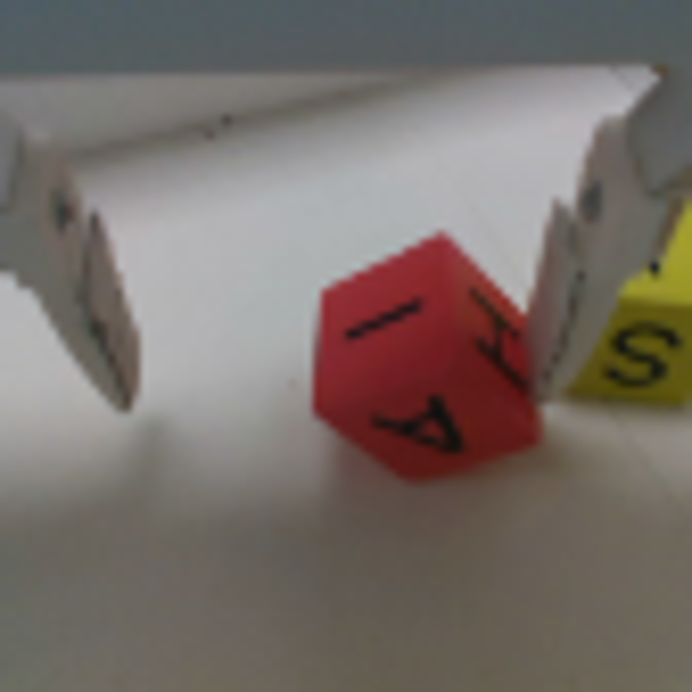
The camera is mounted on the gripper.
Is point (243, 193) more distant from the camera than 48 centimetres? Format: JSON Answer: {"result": false}
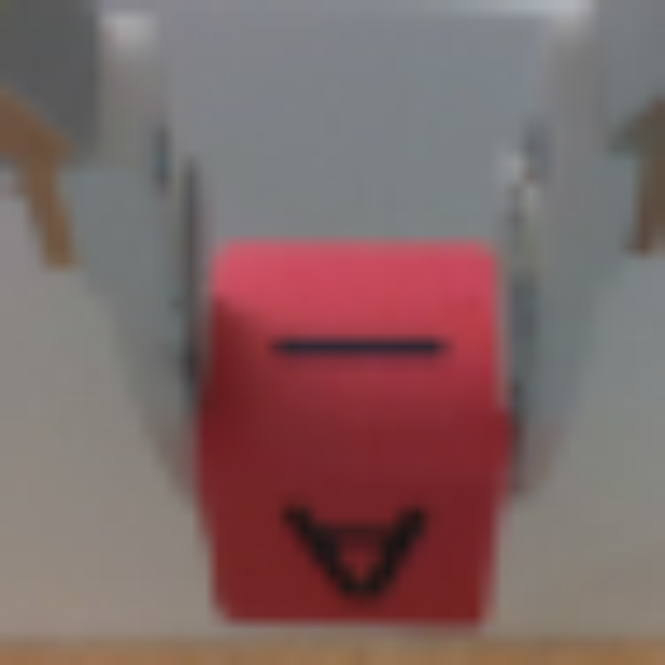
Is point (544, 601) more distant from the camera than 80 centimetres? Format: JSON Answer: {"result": false}
